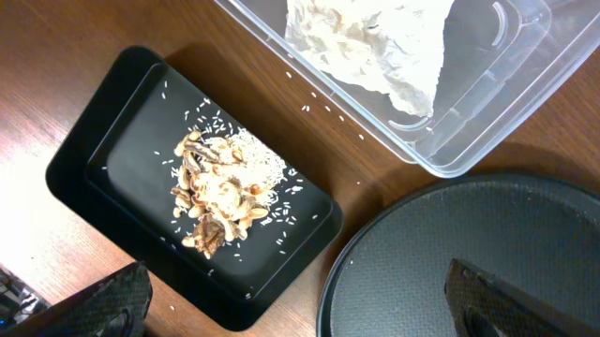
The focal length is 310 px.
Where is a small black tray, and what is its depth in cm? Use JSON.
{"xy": [112, 140], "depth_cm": 34.1}
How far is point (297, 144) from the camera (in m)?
0.33
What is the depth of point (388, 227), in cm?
33.1
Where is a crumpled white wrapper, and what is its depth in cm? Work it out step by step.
Position in the image: (376, 47)
Endpoints: (304, 58), (442, 58)
Size in the image = 442 - 304 = 138 px
Actual size ≈ 11.8 cm
Distance from the camera = focal length · actual size / size in the image = 310 · 11.8 / 138 = 26.5 cm
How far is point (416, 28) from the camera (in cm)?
25.7
